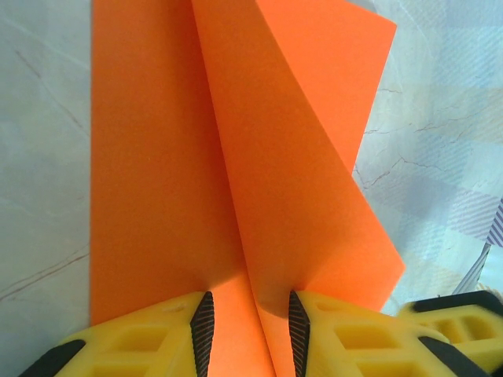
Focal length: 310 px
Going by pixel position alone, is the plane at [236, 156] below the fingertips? No.
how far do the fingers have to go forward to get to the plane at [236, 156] About 6 mm.
